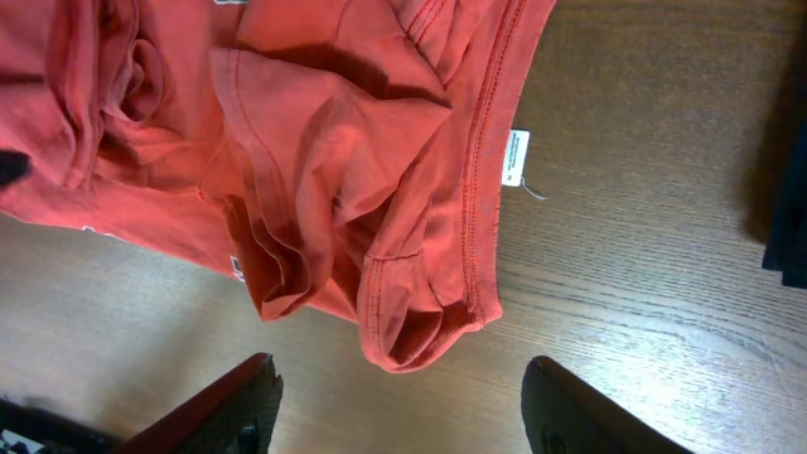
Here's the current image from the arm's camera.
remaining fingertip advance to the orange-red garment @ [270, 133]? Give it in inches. About 6.7 in
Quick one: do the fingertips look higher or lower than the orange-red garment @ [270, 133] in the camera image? Lower
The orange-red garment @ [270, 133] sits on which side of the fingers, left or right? Left
